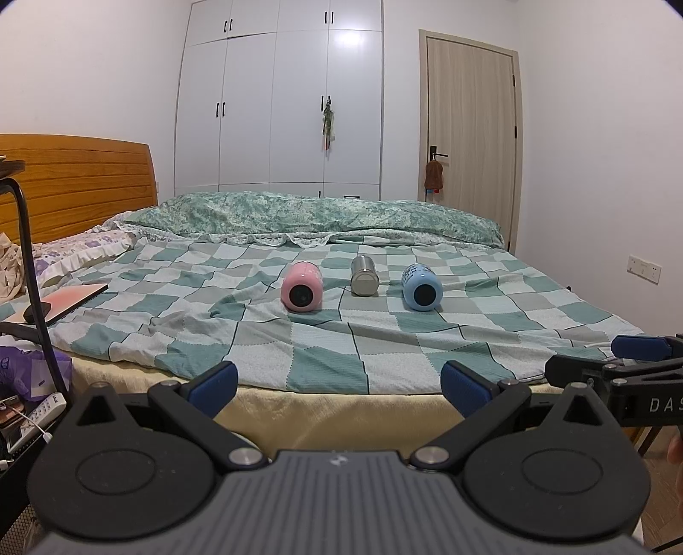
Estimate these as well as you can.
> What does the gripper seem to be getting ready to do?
It seems to be getting ready to pick up one of the cylindrical objects lying on the bed.
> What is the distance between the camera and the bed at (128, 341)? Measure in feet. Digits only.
1.4
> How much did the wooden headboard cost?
I can't tell its price from a photo.
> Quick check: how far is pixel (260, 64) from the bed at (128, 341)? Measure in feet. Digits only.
8.0
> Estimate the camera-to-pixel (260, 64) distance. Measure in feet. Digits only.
6.6
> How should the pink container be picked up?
Grip it gently around its sides.
